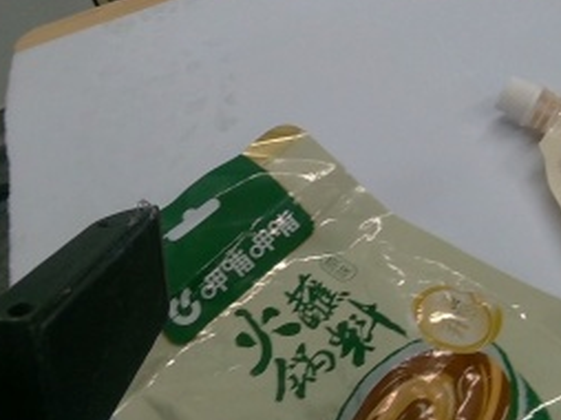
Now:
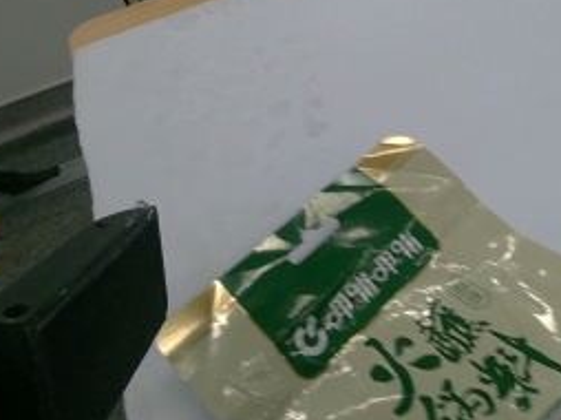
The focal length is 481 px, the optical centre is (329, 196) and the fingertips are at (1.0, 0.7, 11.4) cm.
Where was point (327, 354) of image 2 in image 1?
[200, 323]
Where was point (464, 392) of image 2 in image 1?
[314, 353]
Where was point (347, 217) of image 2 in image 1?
[228, 198]
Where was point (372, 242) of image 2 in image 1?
[251, 221]
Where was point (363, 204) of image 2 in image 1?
[245, 187]
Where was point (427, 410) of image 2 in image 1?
[279, 370]
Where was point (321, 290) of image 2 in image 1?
[198, 265]
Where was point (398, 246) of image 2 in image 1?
[276, 225]
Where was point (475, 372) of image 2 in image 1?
[328, 336]
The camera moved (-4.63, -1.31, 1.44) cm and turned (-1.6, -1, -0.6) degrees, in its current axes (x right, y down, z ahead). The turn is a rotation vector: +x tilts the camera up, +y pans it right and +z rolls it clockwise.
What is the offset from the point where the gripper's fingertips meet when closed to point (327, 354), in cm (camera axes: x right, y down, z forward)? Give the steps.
In image 1: (200, 323)
Lens distortion: small
Without the rotation = (200, 323) rotated by (1.6, 1, 0.6) degrees = (209, 307)
Shift in x = 209 - 327 = -118 px
Pixels from centre = 209 - 329 = -120 px
Depth = (focal length * move right - pixels from centre * move ahead) / shift = (481 * (-4.63) - (-120) * 1.44) / (-118) = (-2227.03 - (-172.8)) / (-118) = -2054.23 / (-118) = 17.4 cm
Right of the camera = (x - centre x) * depth / focal length = (327 - 329) * 17.4 / 481 = -0.1 cm
Down from the camera = (y - centre y) * depth / focal length = (354 - 196) * 17.4 / 481 = 5.7 cm
From the fingertips = (right, down, depth) - fingertips = (-0.1, 5.7, 17.4) - (1.0, 0.7, 11.4) = (-1.1, 5.0, 6.0) cm
Between the fingers? no
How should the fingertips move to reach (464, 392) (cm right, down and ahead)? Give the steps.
In image 1: (314, 353)
Lens distortion: small
Without the rotation = (314, 353) rotated by (1.6, 1, 0.6) degrees = (321, 338)
Shift in x = 321 - 464 = -143 px
Pixels from centre = 321 - 329 = -8 px
Depth = (focal length * move right - pixels from centre * move ahead) / shift = (481 * (-4.63) - (-8) * 1.44) / (-143) = (-2227.03 - (-11.52)) / (-143) = -2215.51 / (-143) = 15.5 cm
Right of the camera = (x - centre x) * depth / focal length = (464 - 329) * 15.5 / 481 = 4.4 cm
Down from the camera = (y - centre y) * depth / focal length = (392 - 196) * 15.5 / 481 = 6.3 cm
From the fingertips = (right, down, depth) - fingertips = (4.4, 6.3, 15.5) - (1.0, 0.7, 11.4) = (3.4, 5.6, 4.1) cm
Between the fingers? no
